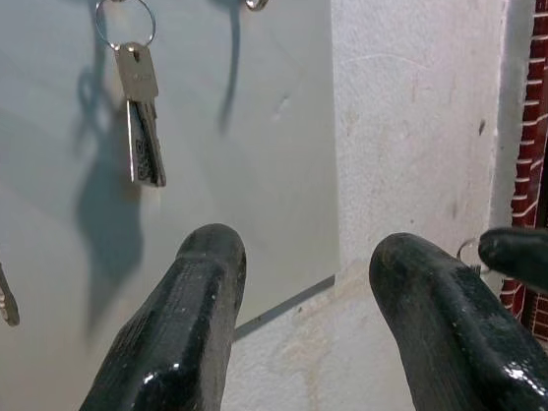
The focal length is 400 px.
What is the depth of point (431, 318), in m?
0.071
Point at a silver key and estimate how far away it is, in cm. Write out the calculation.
Pixel: (133, 57)
Opposite edges: (132, 43), (151, 184)
Size in the image = sqrt((151 - 132)^2 + (184 - 43)^2) = 142 px
Real size ≈ 5.1 cm
Distance from the camera = focal length * real size / size in the image = 400 * 5.1 / 142 = 14.4 cm
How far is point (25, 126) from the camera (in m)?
0.136
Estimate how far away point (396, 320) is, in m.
0.089
